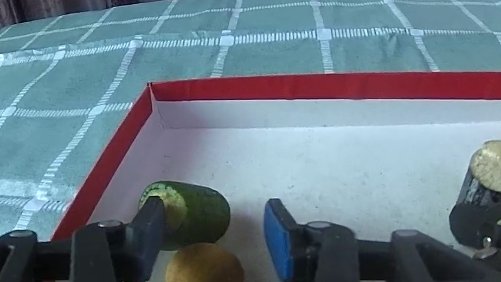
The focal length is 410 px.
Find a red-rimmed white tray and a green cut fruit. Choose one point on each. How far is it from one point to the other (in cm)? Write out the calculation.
Red-rimmed white tray: pixel (336, 85), depth: about 23.8 cm
Green cut fruit: pixel (198, 210), depth: about 15.5 cm
Difference in the image plane: about 9.6 cm
Depth difference = 23.8 - 15.5 = 8.3 cm
Straight-line distance = sqrt(difference in the image plane^2 + depth difference^2) = sqrt(9.6^2 + 8.3^2) = 12.7 cm
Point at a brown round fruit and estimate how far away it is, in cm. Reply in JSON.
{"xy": [204, 276], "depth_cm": 14.5}
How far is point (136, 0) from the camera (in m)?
1.24
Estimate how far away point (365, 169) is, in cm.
20.9
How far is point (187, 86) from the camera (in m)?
0.26
